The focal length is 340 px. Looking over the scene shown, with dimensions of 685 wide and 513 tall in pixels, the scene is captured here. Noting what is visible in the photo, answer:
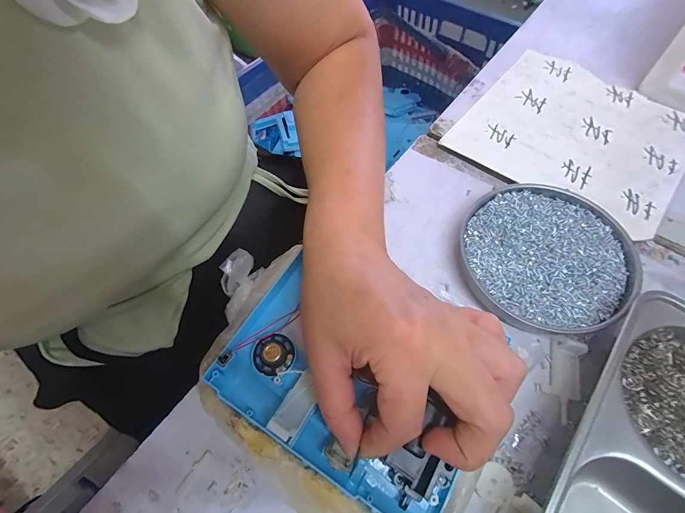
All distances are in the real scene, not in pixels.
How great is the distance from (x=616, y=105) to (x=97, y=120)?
1.641 feet

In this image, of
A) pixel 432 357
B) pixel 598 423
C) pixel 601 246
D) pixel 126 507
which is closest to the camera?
pixel 432 357

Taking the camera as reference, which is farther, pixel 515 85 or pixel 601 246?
pixel 515 85

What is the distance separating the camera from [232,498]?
227mm

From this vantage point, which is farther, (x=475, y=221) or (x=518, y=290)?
(x=475, y=221)

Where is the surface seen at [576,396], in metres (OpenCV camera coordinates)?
(0.169, 0.101, 0.247)

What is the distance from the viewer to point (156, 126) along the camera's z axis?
0.189m

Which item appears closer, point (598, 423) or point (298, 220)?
point (598, 423)

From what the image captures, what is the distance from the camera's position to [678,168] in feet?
1.112

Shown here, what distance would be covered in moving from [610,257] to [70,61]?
1.240 feet

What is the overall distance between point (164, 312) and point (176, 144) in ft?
0.590

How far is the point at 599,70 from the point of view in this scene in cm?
42.4

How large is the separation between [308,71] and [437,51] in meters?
1.021

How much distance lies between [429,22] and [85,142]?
46.97 inches

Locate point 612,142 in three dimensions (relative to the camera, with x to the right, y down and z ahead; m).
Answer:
(0.285, -0.121, 0.361)

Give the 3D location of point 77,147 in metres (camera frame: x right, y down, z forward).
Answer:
(-0.134, -0.055, 0.172)

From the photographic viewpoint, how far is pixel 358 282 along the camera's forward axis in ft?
0.589

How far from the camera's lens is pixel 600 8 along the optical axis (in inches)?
19.74

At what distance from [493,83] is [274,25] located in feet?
0.937

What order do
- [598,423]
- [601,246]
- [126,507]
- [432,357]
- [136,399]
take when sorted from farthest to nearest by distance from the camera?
[136,399] → [601,246] → [126,507] → [598,423] → [432,357]

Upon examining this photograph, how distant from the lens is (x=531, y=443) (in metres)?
0.236

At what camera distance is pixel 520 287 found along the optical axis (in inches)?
10.87

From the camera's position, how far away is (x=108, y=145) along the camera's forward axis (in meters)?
0.180
